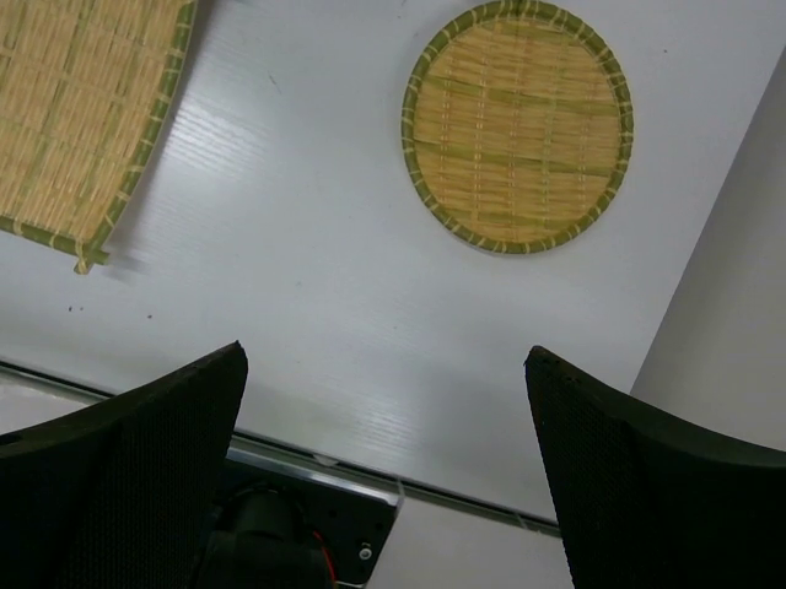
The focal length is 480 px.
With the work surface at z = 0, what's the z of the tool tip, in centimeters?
The drop is 21.6 cm.
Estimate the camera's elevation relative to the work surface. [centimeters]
The camera is at 35.8 cm.
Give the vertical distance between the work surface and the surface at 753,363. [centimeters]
Its height is 6.4 cm.
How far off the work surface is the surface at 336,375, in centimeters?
It's 0.0 cm up.
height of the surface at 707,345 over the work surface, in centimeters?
Its height is 2.3 cm.
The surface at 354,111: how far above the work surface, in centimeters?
Its height is 0.0 cm.
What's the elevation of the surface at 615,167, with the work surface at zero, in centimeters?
It's 1.8 cm up.
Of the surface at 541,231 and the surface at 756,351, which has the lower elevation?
It's the surface at 541,231.
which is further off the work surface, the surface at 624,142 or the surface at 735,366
It's the surface at 735,366.
